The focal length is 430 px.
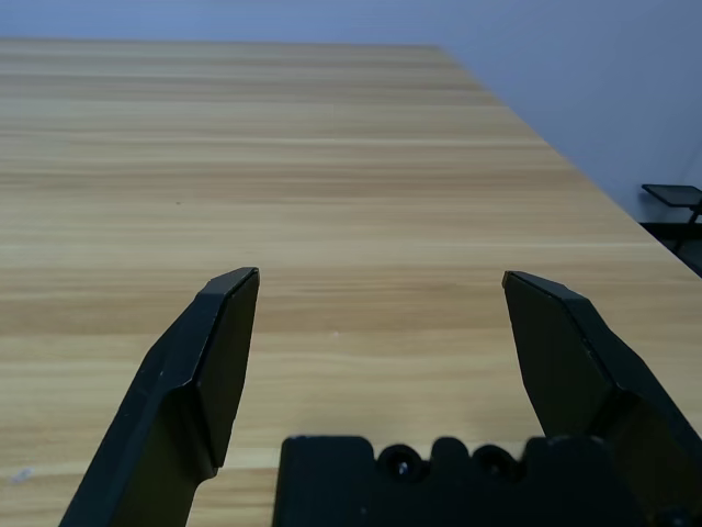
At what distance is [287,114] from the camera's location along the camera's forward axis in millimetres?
551

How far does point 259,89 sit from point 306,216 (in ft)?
1.08

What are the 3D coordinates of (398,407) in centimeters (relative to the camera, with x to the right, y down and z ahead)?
(2.6, 7.1, 21.1)

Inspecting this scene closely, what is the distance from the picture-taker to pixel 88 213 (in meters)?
0.37

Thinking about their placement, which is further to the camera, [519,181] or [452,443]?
[519,181]

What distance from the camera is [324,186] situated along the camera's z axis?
1.368ft

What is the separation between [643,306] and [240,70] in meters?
0.62

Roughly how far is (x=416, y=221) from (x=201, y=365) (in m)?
0.29

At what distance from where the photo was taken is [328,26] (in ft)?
2.52

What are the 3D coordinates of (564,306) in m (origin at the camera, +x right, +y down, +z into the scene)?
(0.050, 0.010, 0.098)

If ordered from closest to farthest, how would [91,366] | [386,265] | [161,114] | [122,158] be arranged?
1. [91,366]
2. [386,265]
3. [122,158]
4. [161,114]

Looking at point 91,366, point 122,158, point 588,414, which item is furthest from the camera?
point 122,158

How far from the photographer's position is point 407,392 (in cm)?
21.8

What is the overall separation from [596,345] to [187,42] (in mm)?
868

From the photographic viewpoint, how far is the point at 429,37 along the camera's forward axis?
79.2cm

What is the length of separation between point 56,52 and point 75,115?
0.31 m

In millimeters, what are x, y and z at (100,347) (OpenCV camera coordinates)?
(-141, 48, 247)

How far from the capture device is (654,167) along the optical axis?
97.6 cm

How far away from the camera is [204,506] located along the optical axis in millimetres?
172

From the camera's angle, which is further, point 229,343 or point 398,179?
point 398,179

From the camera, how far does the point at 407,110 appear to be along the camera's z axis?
1.918 feet

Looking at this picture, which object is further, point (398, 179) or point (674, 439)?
point (398, 179)

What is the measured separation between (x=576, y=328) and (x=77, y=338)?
0.27 metres
